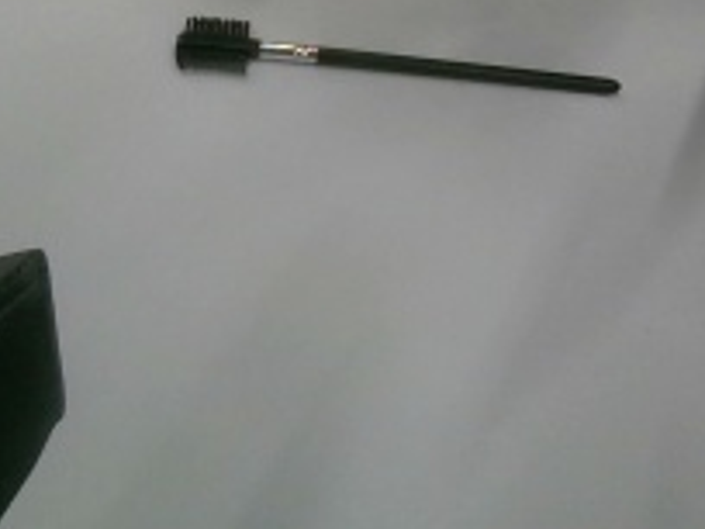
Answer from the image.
1. Is the surface at (368, 371) further back in the scene than the surface at (8, 95)? Yes or no?
No
2. The surface at (43, 167) is how far from the camera in inches?
8.9
3. What's the depth to the surface at (98, 516) in inches?
6.9
4. What's the range from the camera to the surface at (399, 444) in inches?
7.7
5. What's the distance from my viewpoint to the surface at (278, 458) in inches?
7.4
6. distance the surface at (98, 516) and the surface at (399, 444)
In inches, please.
3.0
7. How far into the scene is the surface at (226, 236), counting from the camera in inches?
8.7
8. Tell me the distance between the surface at (226, 236) and the surface at (43, 167). In inches, please.
2.4
